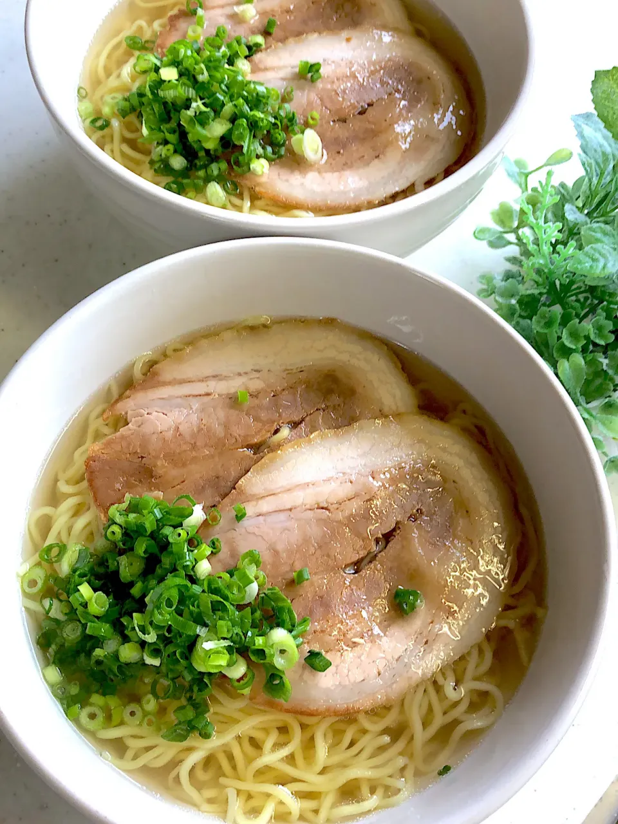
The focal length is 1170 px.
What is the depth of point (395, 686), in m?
0.329
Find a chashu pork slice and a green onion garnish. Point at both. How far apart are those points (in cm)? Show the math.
Chashu pork slice: pixel (226, 429), depth ≈ 35.4 cm
Green onion garnish: pixel (158, 621), depth ≈ 30.3 cm
Offset in the image plane ≈ 5.1 cm
Depth offset = 35.4 − 30.3 = 5.1 cm
Straight-line distance = √(offset in the image plane² + depth offset²) = √(5.1² + 5.1²) = 7.2 cm
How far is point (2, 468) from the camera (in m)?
0.322
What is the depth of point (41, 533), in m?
0.340
